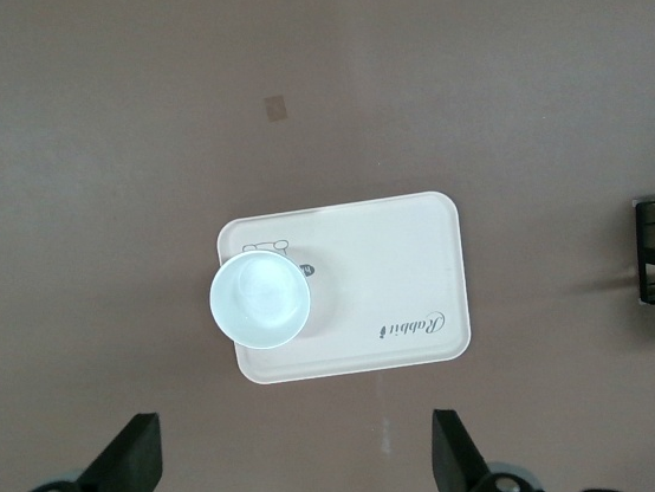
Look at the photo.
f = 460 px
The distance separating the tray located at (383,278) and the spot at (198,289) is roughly 24 centimetres.
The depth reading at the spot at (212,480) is 63 centimetres.
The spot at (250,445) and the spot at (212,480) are 8 centimetres apart.
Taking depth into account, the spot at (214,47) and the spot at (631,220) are 56 centimetres apart.
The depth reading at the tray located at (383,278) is 59 centimetres.
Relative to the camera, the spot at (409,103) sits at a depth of 56 centimetres.
